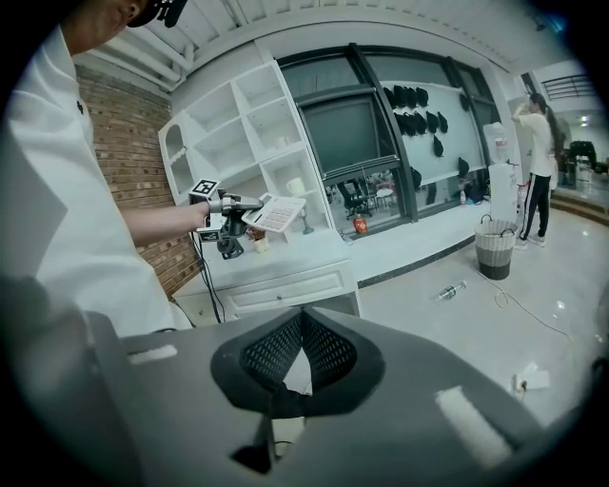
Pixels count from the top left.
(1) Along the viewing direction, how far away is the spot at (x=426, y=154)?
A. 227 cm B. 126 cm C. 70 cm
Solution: B. 126 cm
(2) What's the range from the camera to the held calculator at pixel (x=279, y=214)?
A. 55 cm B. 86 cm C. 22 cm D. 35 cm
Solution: D. 35 cm
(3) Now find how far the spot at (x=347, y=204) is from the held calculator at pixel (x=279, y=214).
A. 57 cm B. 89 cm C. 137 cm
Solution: C. 137 cm
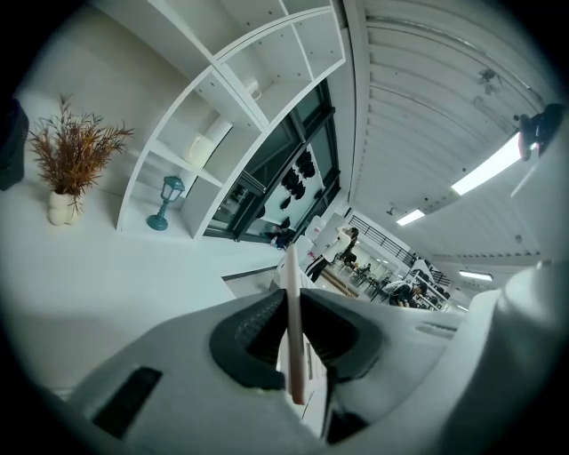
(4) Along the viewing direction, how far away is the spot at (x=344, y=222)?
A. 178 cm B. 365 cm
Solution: B. 365 cm
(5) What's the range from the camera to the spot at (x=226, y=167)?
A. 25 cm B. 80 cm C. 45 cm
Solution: C. 45 cm
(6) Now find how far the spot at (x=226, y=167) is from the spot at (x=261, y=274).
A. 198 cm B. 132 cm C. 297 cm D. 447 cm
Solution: A. 198 cm
